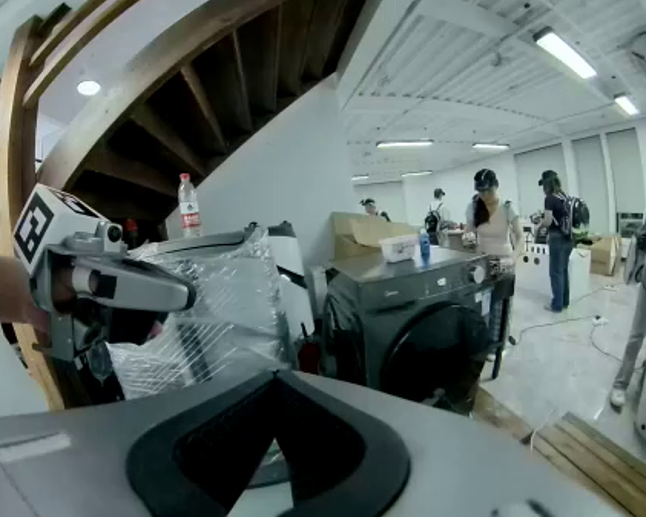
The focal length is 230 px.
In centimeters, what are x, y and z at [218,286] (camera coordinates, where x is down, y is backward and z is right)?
(8.5, -64.9, -31.4)

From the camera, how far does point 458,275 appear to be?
83.8 cm

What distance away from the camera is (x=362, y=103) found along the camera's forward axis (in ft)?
9.270

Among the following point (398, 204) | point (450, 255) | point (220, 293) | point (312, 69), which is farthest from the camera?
point (398, 204)

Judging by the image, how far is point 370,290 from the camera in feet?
2.543

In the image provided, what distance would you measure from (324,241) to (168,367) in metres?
1.796

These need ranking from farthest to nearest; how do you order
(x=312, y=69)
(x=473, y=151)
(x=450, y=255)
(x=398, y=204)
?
(x=398, y=204)
(x=473, y=151)
(x=312, y=69)
(x=450, y=255)

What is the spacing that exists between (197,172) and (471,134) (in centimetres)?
542.7

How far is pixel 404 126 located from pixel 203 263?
15.018 feet

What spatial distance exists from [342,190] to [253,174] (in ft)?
2.832

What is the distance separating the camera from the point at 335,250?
2182 mm

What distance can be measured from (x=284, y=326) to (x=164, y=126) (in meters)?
1.190

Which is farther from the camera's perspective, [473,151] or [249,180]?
[473,151]

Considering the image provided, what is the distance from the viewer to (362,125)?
3.714 meters

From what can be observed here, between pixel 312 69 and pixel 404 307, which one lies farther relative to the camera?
pixel 312 69

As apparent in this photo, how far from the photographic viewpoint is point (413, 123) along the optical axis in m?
3.843

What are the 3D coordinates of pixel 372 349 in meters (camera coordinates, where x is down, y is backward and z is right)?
(0.320, -0.800, 0.181)

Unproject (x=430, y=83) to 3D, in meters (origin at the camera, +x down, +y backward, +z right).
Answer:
(-2.201, -2.497, 1.450)

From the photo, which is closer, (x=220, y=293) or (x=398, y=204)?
(x=220, y=293)

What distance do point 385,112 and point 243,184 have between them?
2.529 m

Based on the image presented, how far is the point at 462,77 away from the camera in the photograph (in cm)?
231.2

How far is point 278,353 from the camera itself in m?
0.783

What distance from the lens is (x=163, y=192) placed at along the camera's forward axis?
1.387 meters
